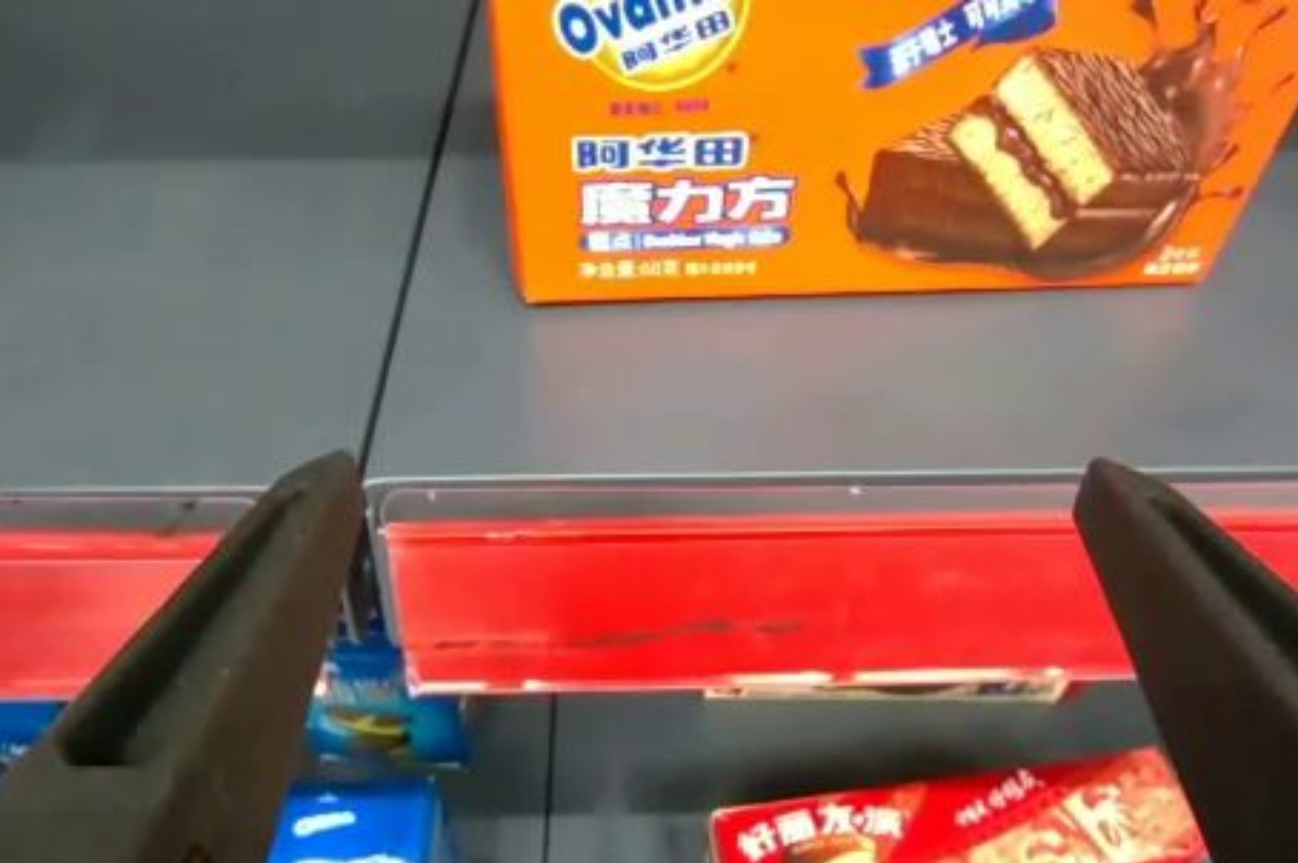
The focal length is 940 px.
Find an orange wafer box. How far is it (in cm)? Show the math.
Location: (893, 144)
Edge pixels: (504, 152), (1273, 152)
Apparent span = 1273 - 504 = 769 px
Real span ≈ 17.7 cm
Depth = focal length · real span / apparent span = 940 · 17.7 / 769 = 21.6 cm
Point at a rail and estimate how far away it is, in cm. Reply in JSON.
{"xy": [893, 587], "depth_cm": 20.8}
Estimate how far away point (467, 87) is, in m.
0.311
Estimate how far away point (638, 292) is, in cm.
23.8
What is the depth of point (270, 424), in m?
0.218
